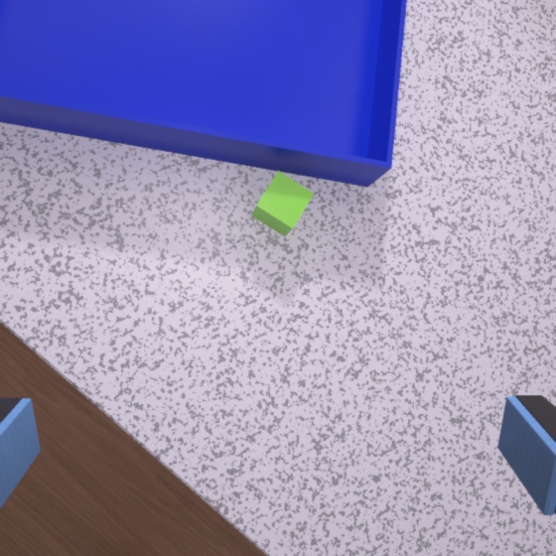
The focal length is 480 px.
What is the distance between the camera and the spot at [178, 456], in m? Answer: 0.344 meters
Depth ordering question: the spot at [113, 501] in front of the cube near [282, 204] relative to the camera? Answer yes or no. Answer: no
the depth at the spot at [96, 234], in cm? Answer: 35.0 centimeters
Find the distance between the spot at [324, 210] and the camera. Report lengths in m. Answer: 0.383 meters
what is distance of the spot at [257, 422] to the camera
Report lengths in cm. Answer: 35.6 centimeters
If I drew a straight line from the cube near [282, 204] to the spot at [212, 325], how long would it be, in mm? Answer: 102 millimeters
